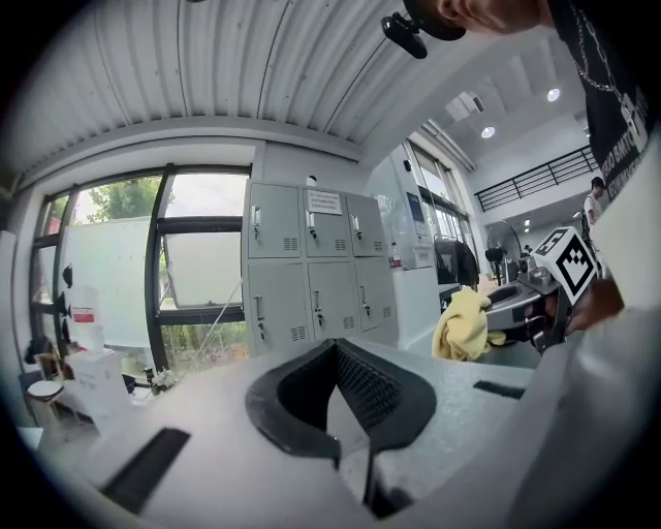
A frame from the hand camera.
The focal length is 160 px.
[INFO] lockers pixel: [313, 270]
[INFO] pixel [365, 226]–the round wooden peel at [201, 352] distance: No round wooden peel in this image
